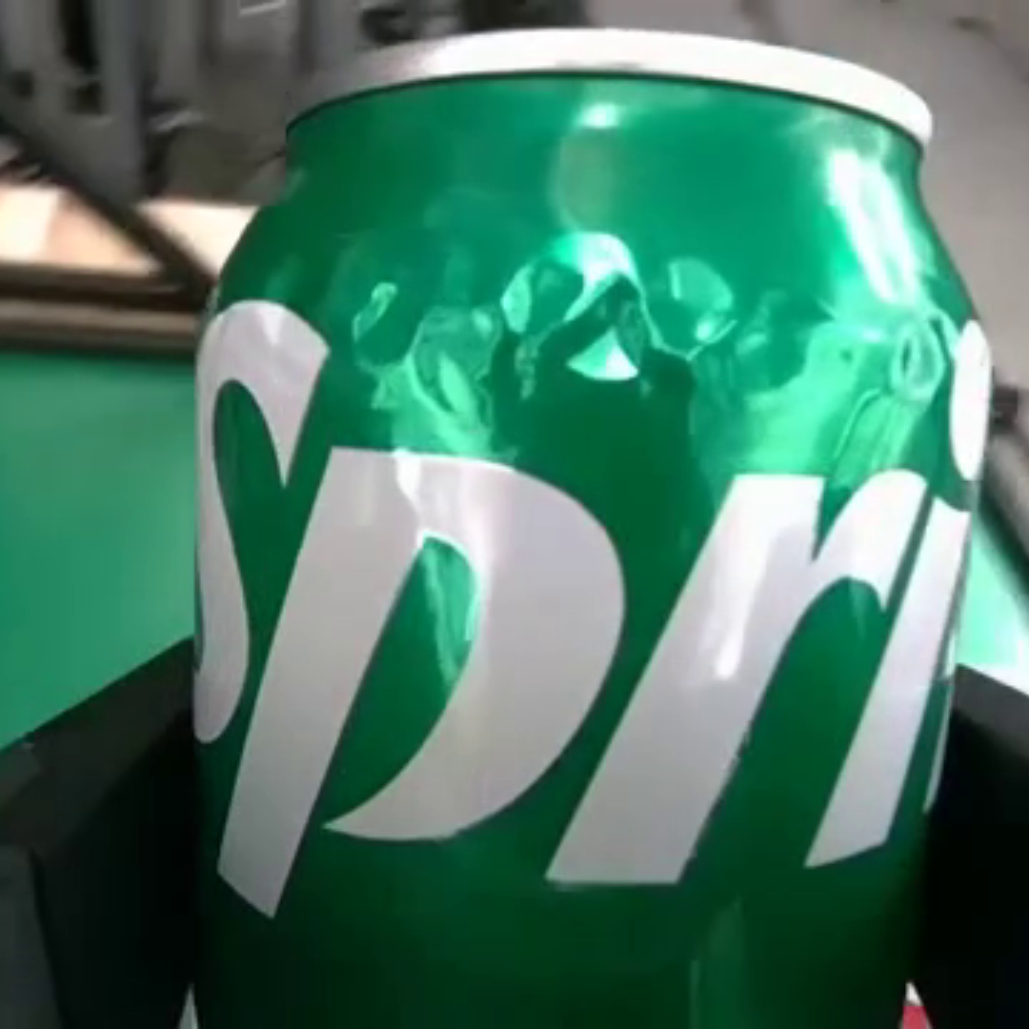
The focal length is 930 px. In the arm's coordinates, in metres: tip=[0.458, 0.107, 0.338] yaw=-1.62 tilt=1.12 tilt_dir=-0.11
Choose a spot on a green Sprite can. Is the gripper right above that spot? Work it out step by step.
Green Sprite can: pixel (587, 515)
Going straight down, the gripper lands at: (553, 668)
Offset right in the picture ≈ -0.010 m (measured parallel to the ground, though from here the point appears right of the landing spot)
Offset up in the picture ≈ -0.025 m (measured parallel to the ground, though from here the point appears above the landing spot)
Picture right, in the arm's axes = (cos(yaw), sin(yaw)) = (cos(-1.62), sin(-1.62)) = (-0.049, -0.999)
Picture up, in the arm's axes = (-sin(yaw), cos(yaw)) = (0.999, -0.049)
Move = offset right × picture right + offset up × picture up = -0.010 × (-0.049, -0.999) + (-0.025) × (0.999, -0.049) = (-0.024, 0.011) m
New position = tip + move = (0.458, 0.107) + (-0.024, 0.011) = (0.434, 0.118) m
Length of the move = √((-0.024)² + 0.011²) = 0.026 m
Lined up (within 0.02 m)? 0.026 ≥ 0.02, so no
